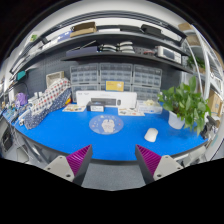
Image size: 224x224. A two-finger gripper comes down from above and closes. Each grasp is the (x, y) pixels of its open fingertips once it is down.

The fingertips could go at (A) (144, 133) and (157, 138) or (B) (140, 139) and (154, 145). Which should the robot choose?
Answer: A

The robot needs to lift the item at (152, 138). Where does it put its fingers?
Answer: [[145, 132], [157, 137]]

